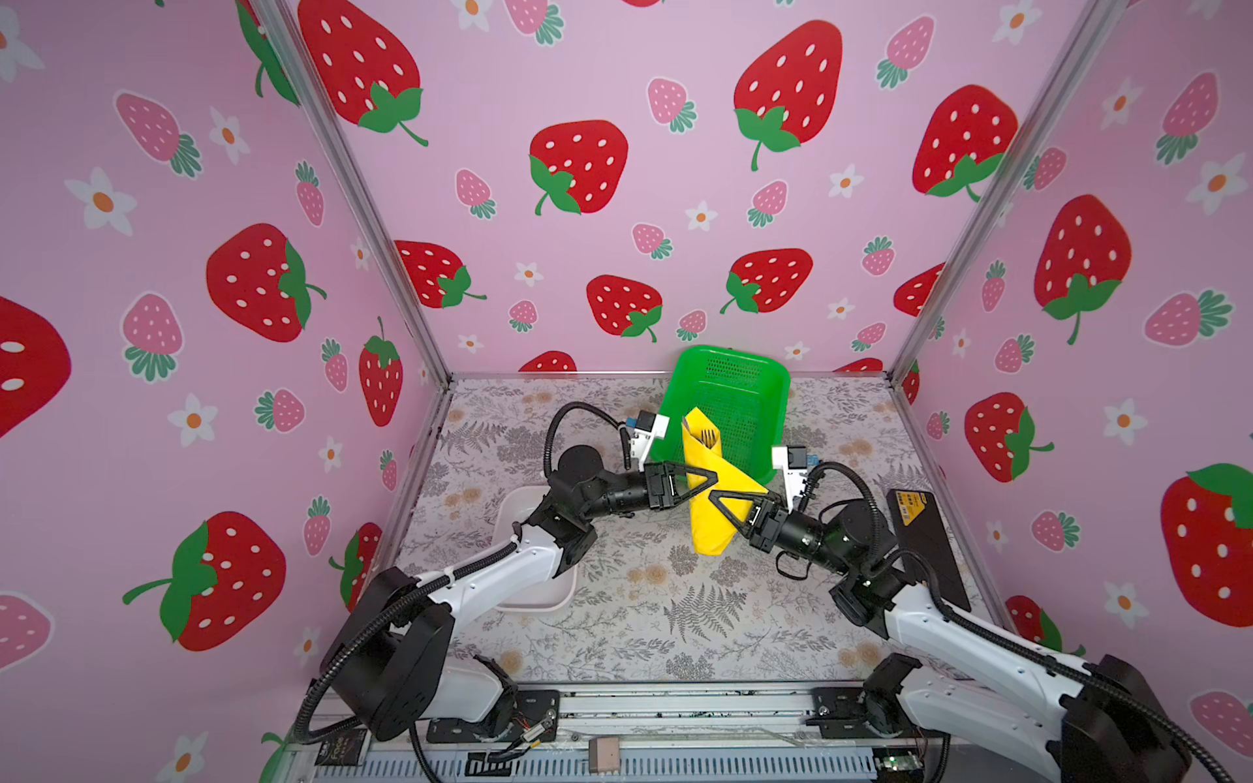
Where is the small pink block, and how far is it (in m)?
(603, 753), 0.701 m
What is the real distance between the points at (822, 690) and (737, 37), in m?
1.048
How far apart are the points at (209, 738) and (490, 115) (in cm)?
99.5
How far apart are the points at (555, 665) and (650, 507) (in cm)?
38.1
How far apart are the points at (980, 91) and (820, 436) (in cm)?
69.1
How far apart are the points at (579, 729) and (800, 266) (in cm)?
98.7
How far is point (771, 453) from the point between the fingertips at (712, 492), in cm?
10.2
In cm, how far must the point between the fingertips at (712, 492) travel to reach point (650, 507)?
10.3
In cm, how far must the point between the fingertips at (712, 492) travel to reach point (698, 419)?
11.0
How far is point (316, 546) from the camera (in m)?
0.797
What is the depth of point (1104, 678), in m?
0.434
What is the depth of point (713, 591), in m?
0.887
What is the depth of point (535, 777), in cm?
70.8
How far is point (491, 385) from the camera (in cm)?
122.5
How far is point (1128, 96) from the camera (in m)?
0.675
